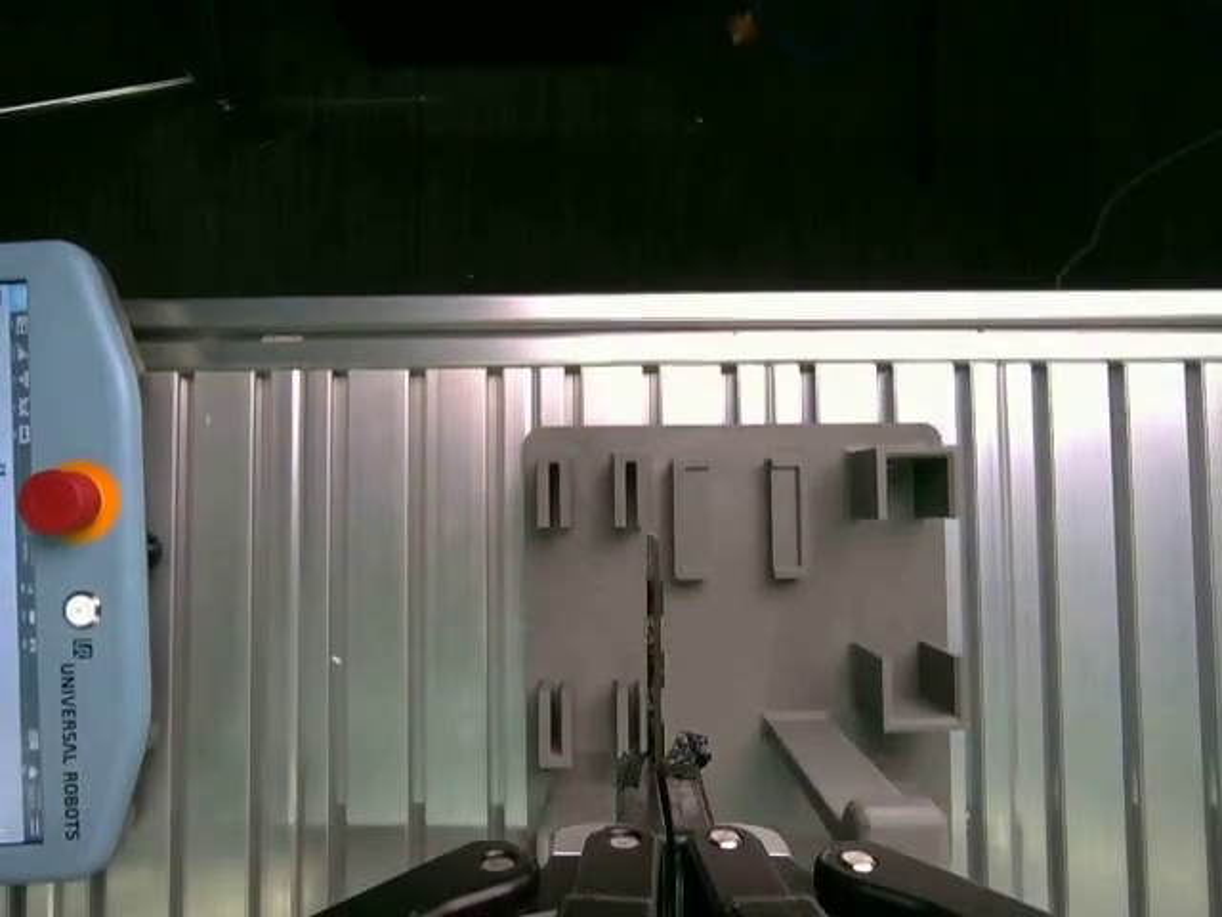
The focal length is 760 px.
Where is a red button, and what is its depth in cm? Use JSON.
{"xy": [62, 501], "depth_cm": 32.3}
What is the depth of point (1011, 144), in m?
1.171
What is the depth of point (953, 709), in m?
0.332
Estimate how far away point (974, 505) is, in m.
0.379
